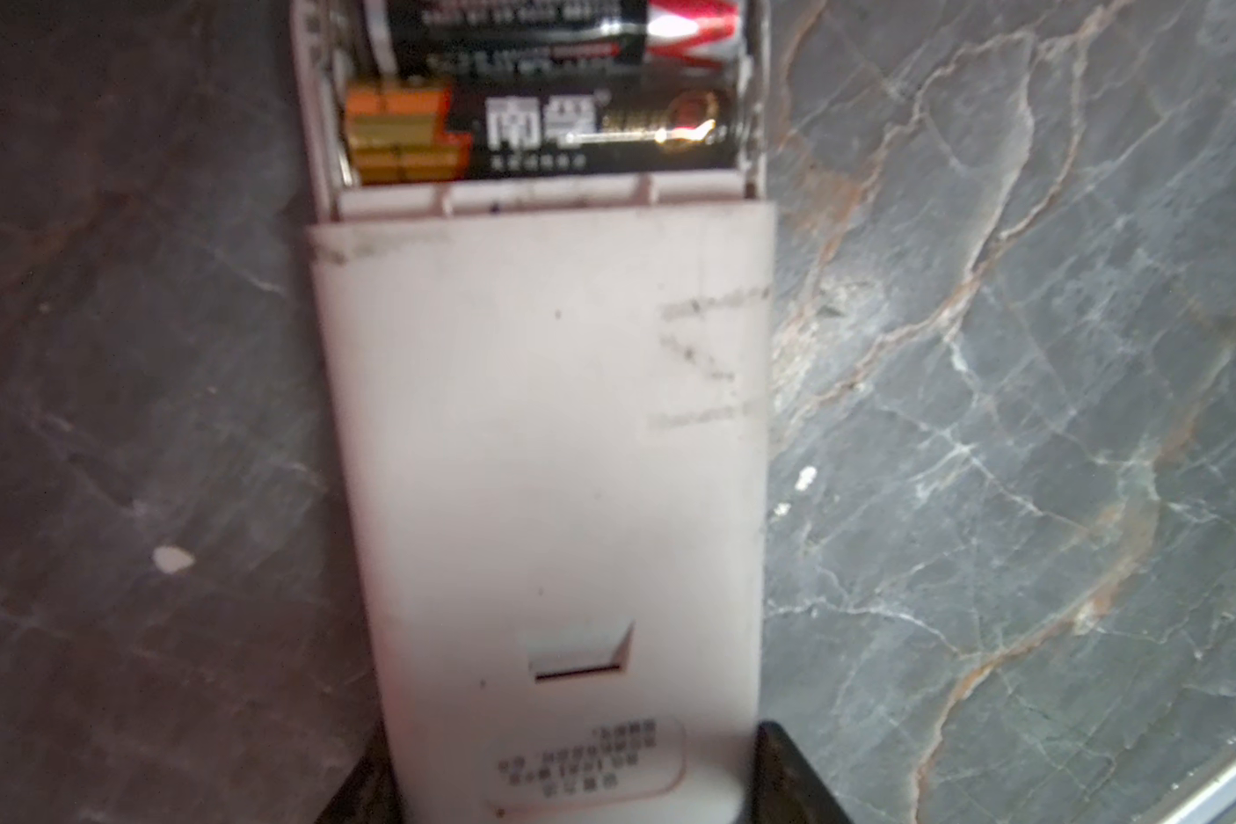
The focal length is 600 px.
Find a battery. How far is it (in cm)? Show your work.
Pixel: (463, 24)
Endpoints: (365, 20), (743, 20)
Apparent size = 743 - 365 = 378 px
Real size ≈ 4.1 cm
Depth = focal length · real size / apparent size = 600 · 4.1 / 378 = 6.5 cm
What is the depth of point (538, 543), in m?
0.07
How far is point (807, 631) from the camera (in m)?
0.10
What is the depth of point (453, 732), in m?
0.08
